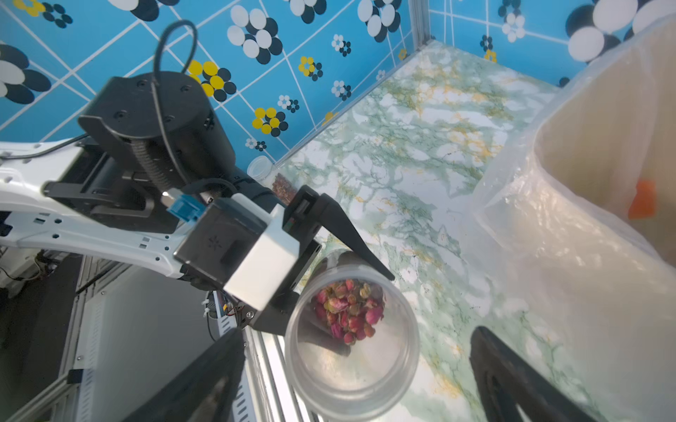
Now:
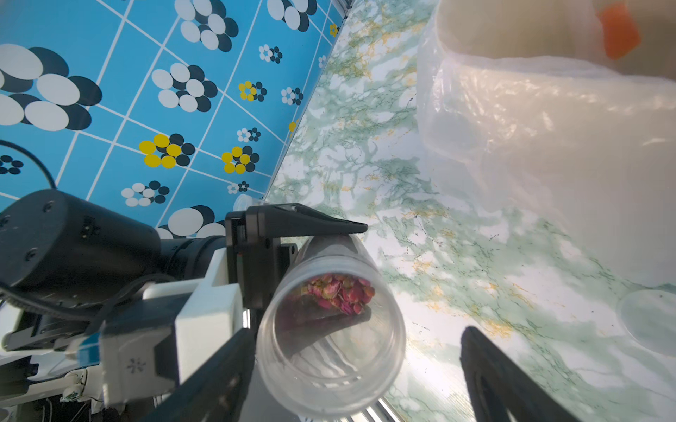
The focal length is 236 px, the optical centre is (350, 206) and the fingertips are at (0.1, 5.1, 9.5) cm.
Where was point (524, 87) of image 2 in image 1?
[592, 230]
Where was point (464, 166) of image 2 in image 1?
[502, 250]
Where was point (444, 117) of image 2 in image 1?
[508, 209]
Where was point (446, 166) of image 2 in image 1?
[484, 242]
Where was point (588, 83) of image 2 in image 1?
[641, 254]
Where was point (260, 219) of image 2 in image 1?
[327, 208]
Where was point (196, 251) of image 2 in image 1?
[256, 193]
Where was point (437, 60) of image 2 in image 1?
[526, 165]
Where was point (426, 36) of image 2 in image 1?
[524, 142]
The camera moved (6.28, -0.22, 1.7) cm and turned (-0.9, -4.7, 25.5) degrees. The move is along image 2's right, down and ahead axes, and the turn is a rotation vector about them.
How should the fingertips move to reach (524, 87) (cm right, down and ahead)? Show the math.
Same point in image 1: (592, 230)
Lens distortion: small
Corrected for the turn = (592, 230) rotated by (0.9, 4.7, -25.5) degrees = (620, 107)
Shift in x = 620 - 524 = 96 px
Pixels from centre = 620 - 350 = 270 px
Depth = (focal length * move right - pixels from centre * move ahead) / shift = (236 * 6.28 - 270 * 1.7) / 96 = (1482.08 - 459) / 96 = 1023.08 / 96 = 10.7 cm
Right of the camera ≈ 7.9 cm
Down from the camera ≈ -5.0 cm
From the fingertips = (right, down, depth) - fingertips = (7.9, -5.0, 10.7) - (0.1, 5.1, 9.5) = (7.8, -10.1, 1.2) cm
Would closing now pinch that exact spot? no
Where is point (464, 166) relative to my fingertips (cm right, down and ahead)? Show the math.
Same point in image 1: (502, 250)
Lens distortion: small
Corrected for the turn = (502, 250) rotated by (0.9, 4.7, -25.5) degrees = (534, 171)
Shift in x = 534 - 464 = 70 px
Pixels from centre = 534 - 350 = 184 px
Depth = (focal length * move right - pixels from centre * move ahead) / shift = (236 * 6.28 - 184 * 1.7) / 70 = (1482.08 - 312.8) / 70 = 1169.28 / 70 = 16.7 cm
Right of the camera = (x - centre x) * depth / focal length = (464 - 350) * 16.7 / 236 = 8.1 cm
Down from the camera = (y - centre y) * depth / focal length = (166 - 206) * 16.7 / 236 = -2.8 cm
From the fingertips = (right, down, depth) - fingertips = (8.1, -2.8, 16.7) - (0.1, 5.1, 9.5) = (8.0, -7.9, 7.2) cm
Would closing now pinch that exact spot? no
